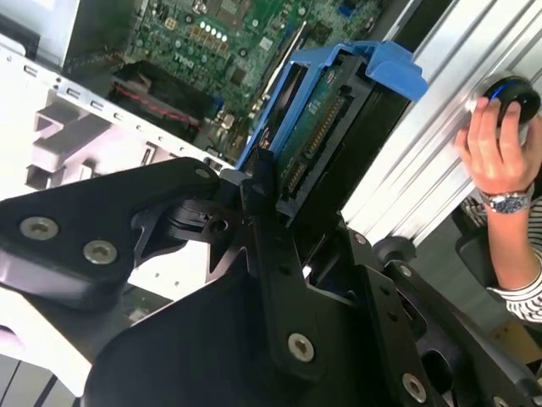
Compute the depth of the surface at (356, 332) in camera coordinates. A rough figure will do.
3 in
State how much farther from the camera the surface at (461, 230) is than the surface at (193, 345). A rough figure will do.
30 in
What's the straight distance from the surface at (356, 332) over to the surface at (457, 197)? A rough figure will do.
22 in
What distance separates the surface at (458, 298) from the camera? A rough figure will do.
75 in
